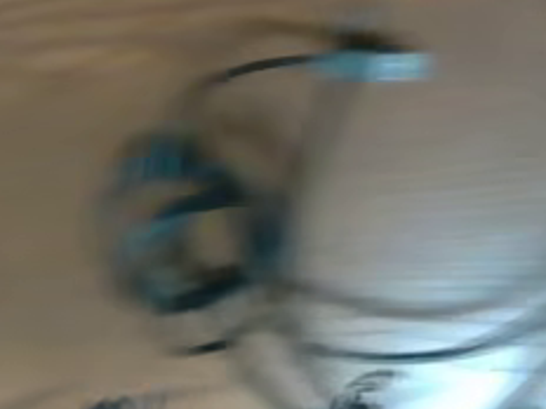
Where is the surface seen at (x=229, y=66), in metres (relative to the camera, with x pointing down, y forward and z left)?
(-0.071, 0.391, 0.023)

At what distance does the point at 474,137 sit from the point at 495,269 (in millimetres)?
60

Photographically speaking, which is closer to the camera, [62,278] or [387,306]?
[387,306]

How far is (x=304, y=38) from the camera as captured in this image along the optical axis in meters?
0.373

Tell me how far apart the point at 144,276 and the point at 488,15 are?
224 mm

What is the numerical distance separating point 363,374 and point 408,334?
0.103ft

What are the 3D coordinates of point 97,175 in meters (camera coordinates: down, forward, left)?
(-0.017, 0.432, 0.101)

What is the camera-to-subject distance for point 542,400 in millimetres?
349

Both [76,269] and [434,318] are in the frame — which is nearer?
[434,318]

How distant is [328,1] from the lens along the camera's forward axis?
14.40 inches

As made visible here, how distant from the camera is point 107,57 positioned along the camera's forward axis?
420mm

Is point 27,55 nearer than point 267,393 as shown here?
No

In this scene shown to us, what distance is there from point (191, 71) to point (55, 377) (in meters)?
0.209

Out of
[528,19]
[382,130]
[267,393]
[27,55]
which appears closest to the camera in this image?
[528,19]

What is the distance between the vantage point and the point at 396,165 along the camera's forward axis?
0.362 metres

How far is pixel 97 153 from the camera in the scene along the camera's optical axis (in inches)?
16.95

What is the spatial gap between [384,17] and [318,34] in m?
0.033

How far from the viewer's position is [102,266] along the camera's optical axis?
43.8 centimetres

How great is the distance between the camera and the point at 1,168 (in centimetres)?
46.1

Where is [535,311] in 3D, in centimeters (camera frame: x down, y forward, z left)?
(4.7, 34.5, -11.5)

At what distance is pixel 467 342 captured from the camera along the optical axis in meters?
0.359

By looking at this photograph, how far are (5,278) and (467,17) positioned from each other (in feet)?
1.021

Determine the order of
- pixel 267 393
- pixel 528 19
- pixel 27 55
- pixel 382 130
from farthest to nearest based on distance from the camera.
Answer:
pixel 27 55
pixel 267 393
pixel 382 130
pixel 528 19
